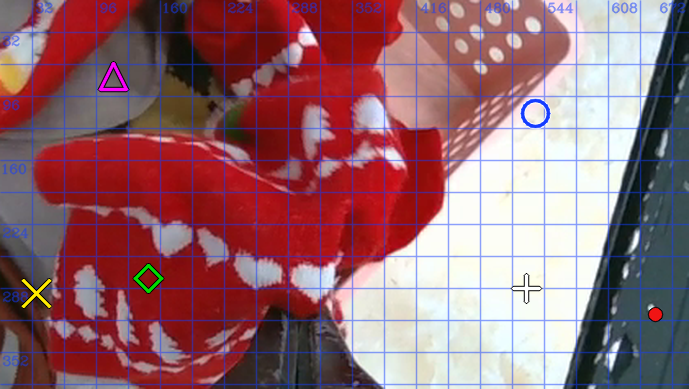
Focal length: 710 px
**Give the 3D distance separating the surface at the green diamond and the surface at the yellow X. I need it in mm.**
133 mm

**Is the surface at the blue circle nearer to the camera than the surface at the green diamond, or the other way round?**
The surface at the green diamond

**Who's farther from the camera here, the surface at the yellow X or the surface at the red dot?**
The surface at the red dot

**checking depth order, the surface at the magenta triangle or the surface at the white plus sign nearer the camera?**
The surface at the magenta triangle

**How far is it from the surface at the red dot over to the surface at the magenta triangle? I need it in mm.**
315 mm

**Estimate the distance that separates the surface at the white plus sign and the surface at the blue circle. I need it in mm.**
99 mm

